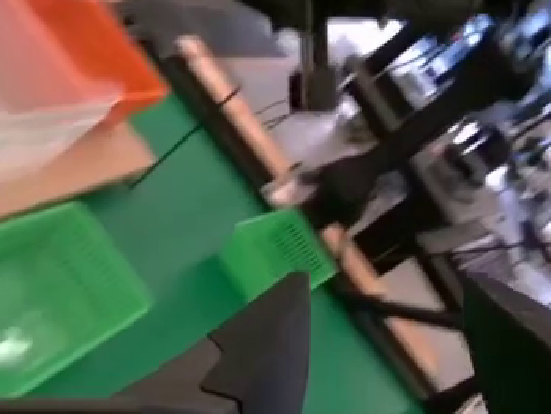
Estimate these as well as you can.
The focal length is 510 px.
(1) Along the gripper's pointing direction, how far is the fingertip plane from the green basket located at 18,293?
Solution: That'd be 10.4 inches.
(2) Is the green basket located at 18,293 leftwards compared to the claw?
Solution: yep
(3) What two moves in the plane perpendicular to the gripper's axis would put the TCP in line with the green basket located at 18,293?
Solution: It's 10.7 inches left and 5.7 inches down in the gripper's frame.
